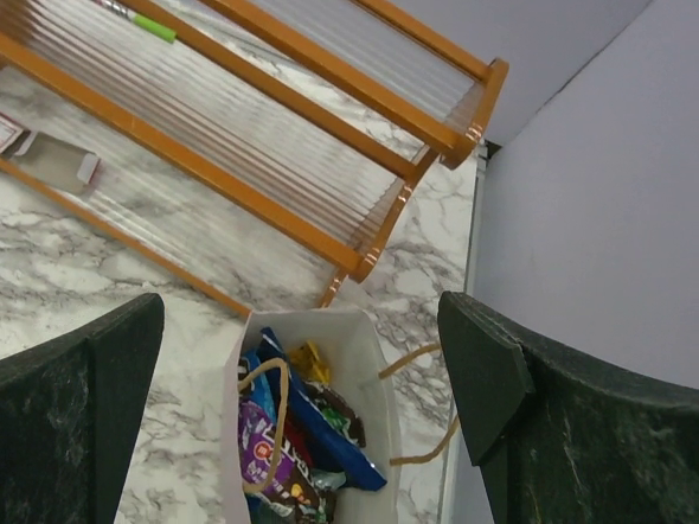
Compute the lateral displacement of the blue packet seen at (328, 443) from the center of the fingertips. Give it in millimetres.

12 millimetres to the right

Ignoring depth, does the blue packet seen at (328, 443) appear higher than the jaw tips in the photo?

no

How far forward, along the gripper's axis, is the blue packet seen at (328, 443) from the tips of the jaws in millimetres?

about 16 millimetres

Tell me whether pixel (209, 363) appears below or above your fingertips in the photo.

below

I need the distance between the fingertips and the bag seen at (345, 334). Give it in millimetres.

about 226 millimetres

